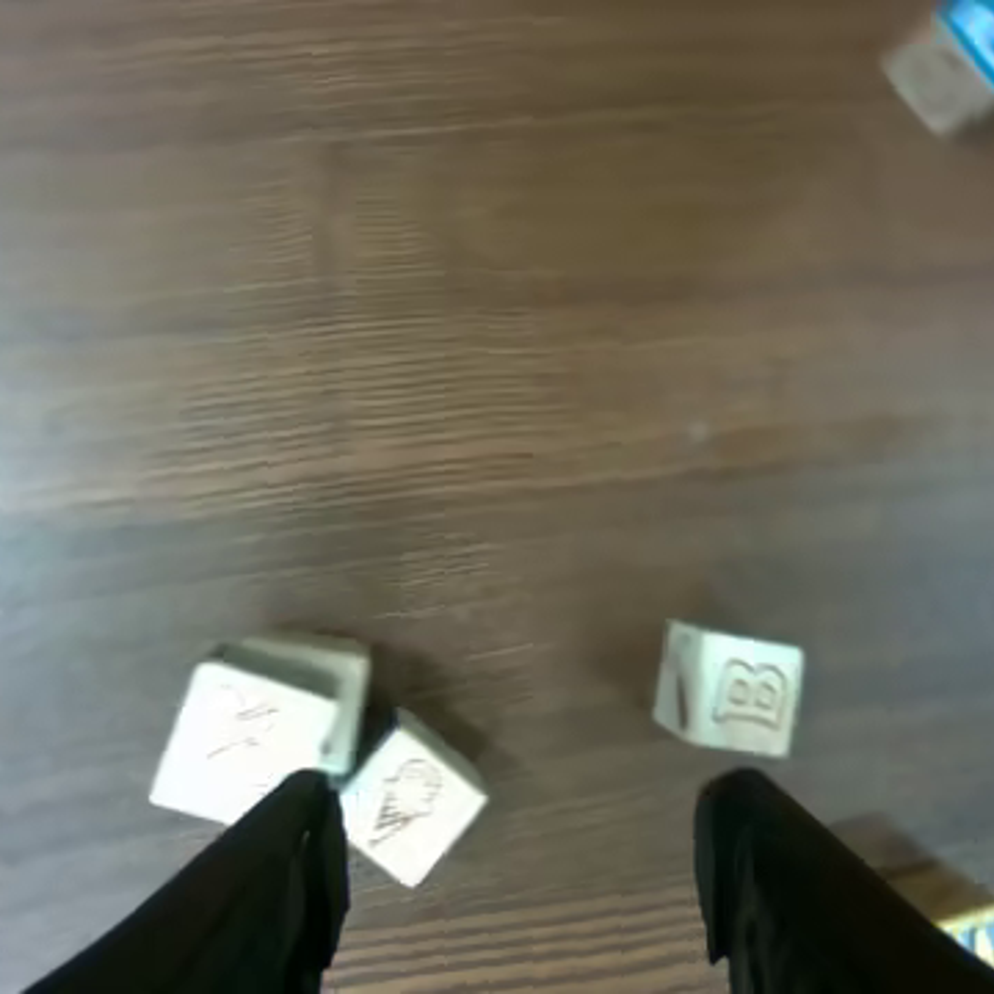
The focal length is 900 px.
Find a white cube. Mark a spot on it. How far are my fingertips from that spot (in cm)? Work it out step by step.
Where the fingertips would meet: at (525, 816), depth ≈ 9.5 cm
White cube: at (733, 677), depth ≈ 23.9 cm
Ahead = object depth − fingertip depth = 23.9 − 9.5 = 14.4 cm
Right of the fingertips ≈ 5.4 cm
Down from the fingertips ≈ 1.4 cm
Distance = √(ahead² + right² + down²) = √(14.4² + 5.4² + 1.4²) = 15.4 cm
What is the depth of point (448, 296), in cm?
25.6
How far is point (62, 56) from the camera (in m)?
0.238
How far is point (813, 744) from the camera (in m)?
0.275
